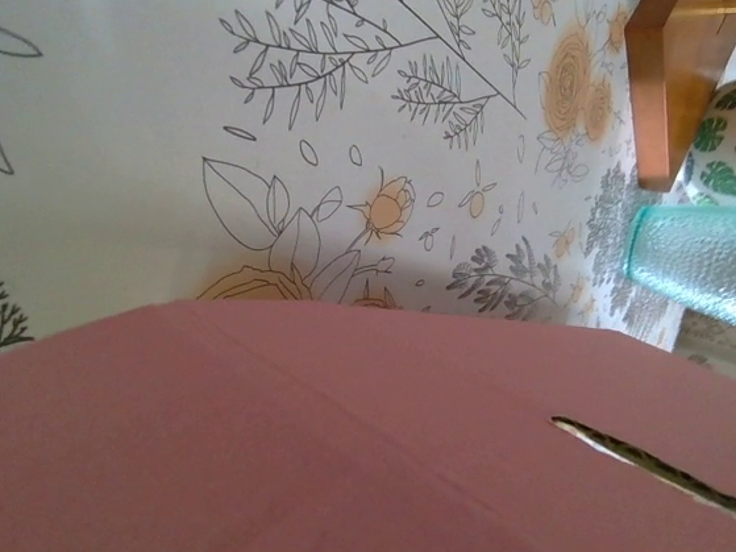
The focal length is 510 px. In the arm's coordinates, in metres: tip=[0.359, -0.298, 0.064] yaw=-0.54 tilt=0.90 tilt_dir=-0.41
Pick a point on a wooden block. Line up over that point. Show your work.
Wooden block: at (680, 53)
Spot straight below the gripper: (247, 358)
Gap right in the image ≈ 0.265 m
Gap up in the image ≈ 0.069 m
Image right, in the arm's axes = (cos(yaw), sin(yaw)) = (cos(-0.54), sin(-0.54)) = (0.858, -0.514)
Image up, in the arm's axes = (-sin(yaw), cos(yaw)) = (0.514, 0.858)
Move = gap right × image right + gap up × image up = 0.265 × (0.858, -0.514) + 0.069 × (0.514, 0.858) = (0.263, -0.077) m
New position = tip + move = (0.359, -0.298) + (0.263, -0.077) = (0.622, -0.375) m
Length of the move = √(0.263² + (-0.077)²) = 0.274 m
Already lined up (within 0.02 m)? 0.274 ≥ 0.02, so no
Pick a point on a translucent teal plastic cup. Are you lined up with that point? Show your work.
Translucent teal plastic cup: at (732, 264)
Spot straight below the gripper: (247, 358)
Gap right in the image ≈ 0.277 m
Gap up in the image ≈ -0.045 m (measured parallel to the ground, though from here the point appears above the landing spot)
Image right, in the arm's axes = (cos(yaw), sin(yaw)) = (cos(-0.54), sin(-0.54)) = (0.858, -0.514)
Image up, in the arm's axes = (-sin(yaw), cos(yaw)) = (0.514, 0.858)
Move = gap right × image right + gap up × image up = 0.277 × (0.858, -0.514) + (-0.045) × (0.514, 0.858) = (0.215, -0.181) m
New position = tip + move = (0.359, -0.298) + (0.215, -0.181) = (0.574, -0.479) m
Length of the move = √(0.215² + (-0.181)²) = 0.281 m
Lined up (within 0.02 m)? 0.281 ≥ 0.02, so no
